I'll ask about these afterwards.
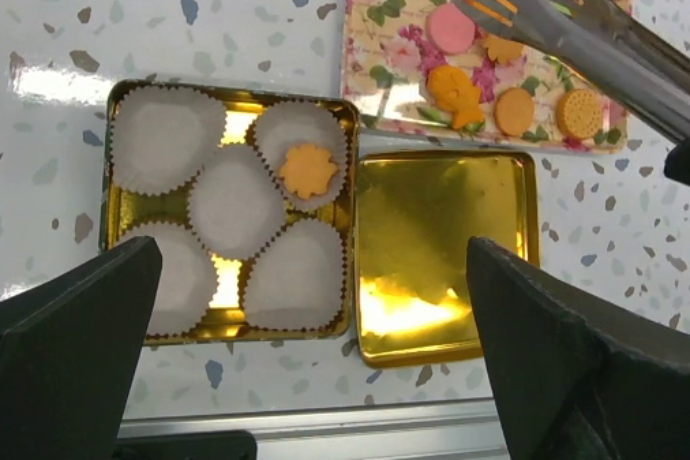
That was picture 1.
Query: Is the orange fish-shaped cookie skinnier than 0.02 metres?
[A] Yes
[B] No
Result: [B]
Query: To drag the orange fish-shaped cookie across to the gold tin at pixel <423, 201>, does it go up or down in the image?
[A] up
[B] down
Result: [B]
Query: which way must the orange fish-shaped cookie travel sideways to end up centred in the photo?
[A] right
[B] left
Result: [B]
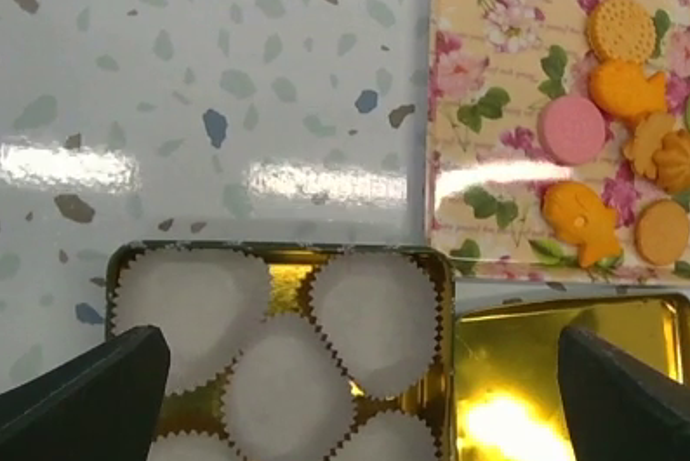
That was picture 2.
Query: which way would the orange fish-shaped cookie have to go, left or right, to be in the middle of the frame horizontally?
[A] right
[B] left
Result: [B]
